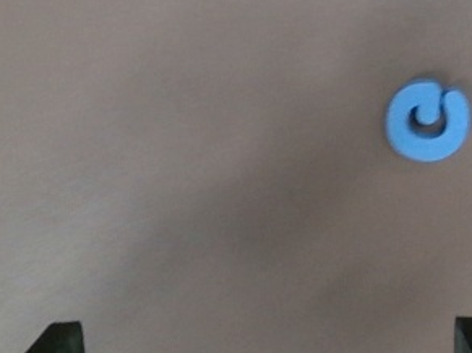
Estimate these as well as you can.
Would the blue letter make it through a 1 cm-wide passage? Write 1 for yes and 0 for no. 0
